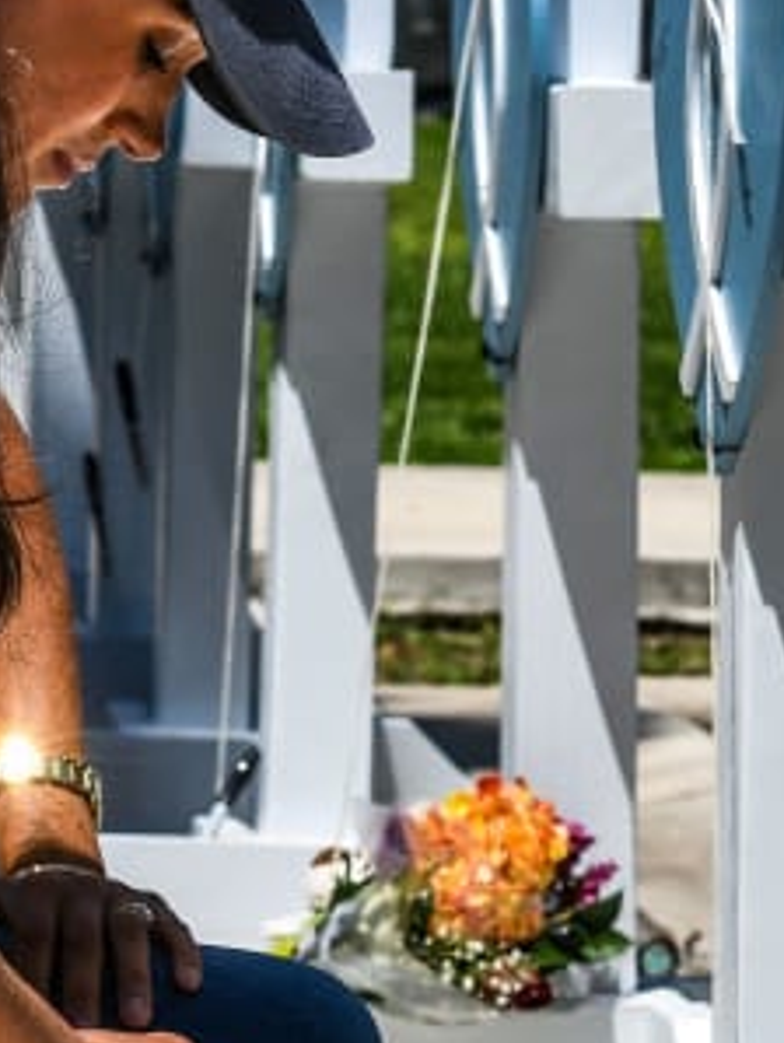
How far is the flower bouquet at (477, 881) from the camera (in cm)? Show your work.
Edges: (285, 938), (629, 938)
Actual size ~ 34.5 cm
Size in the image = 629 - 285 = 344 px
Focal length ~ 3710 px
Depth = focal length * actual size / size in the image = 3710 * 34.5 / 344 = 372.1 cm
